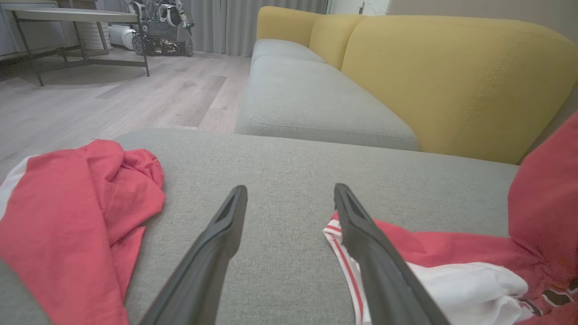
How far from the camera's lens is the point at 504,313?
0.555 feet

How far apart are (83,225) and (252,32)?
3683mm

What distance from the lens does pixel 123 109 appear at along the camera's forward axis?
1.282 m

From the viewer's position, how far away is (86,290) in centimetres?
15.3

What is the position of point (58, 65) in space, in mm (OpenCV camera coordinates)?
(-1945, -904, 1736)

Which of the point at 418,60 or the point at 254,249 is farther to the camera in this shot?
the point at 418,60

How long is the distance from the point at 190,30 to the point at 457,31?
10.090 feet

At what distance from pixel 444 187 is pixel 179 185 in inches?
15.66

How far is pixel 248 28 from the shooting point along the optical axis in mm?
3147

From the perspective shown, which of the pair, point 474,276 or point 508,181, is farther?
point 508,181

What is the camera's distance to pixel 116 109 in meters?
1.278

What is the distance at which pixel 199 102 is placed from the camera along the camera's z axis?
1.530 m

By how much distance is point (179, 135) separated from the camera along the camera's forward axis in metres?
0.411

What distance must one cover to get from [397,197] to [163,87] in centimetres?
192.8

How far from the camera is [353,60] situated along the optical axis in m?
1.308

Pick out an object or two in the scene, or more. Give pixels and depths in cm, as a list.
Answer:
- low table (76, 18): 133.6 cm

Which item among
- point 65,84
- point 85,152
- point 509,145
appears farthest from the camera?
point 65,84

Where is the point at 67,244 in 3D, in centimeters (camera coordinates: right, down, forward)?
(-17.8, 5.8, 16.8)
